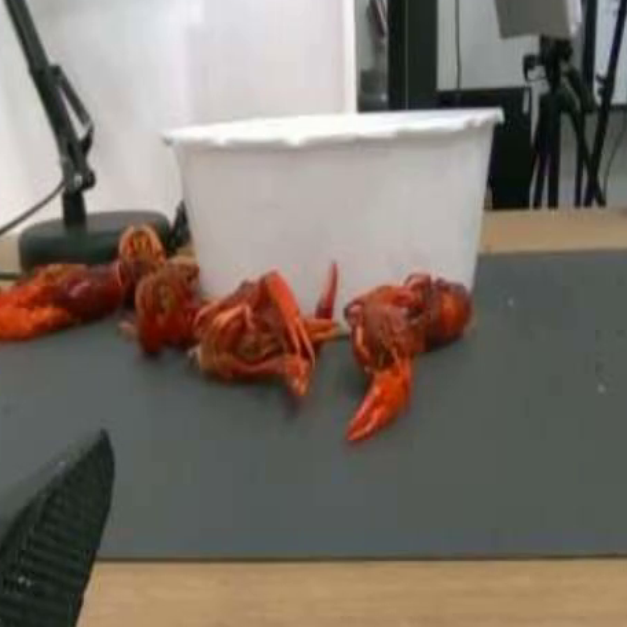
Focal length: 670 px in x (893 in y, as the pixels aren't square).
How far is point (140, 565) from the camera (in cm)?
21.3
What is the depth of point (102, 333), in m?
0.426
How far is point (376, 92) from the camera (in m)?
1.863
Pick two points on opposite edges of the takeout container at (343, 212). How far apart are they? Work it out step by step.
Actual span ≈ 17.9 cm
Edge pixels: (190, 220), (482, 205)
Apparent span = √((482 − 190)² + (220 − 205)²) = 292 px
